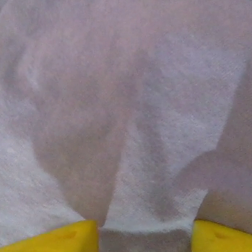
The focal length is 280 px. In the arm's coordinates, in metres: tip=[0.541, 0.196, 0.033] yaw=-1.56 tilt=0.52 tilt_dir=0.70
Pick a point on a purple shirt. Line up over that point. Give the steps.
Purple shirt: at (164, 86)
Going straight down, the gripper lands at: (153, 225)
Error right in the picture ≈ 0.004 m
Error up in the picture ≈ 0.049 m
Picture right, in the arm's axes = (cos(yaw), sin(yaw)) = (cos(-1.56), sin(-1.56)) = (0.011, -1.000)
Picture up, in the arm's axes = (-sin(yaw), cos(yaw)) = (1.000, 0.011)
Move = error right * picture right + error up * picture up = 0.004 * (0.011, -1.000) + 0.049 * (1.000, 0.011) = (0.049, -0.003) m
Goal = tip + move = (0.541, 0.196) + (0.049, -0.003) = (0.590, 0.193) m
Length of the move = sqrt(0.049^2 + (-0.003)^2) = 0.049 m
Lined up to begin with (within 0.02 m)? 0.049 >= 0.02, so no
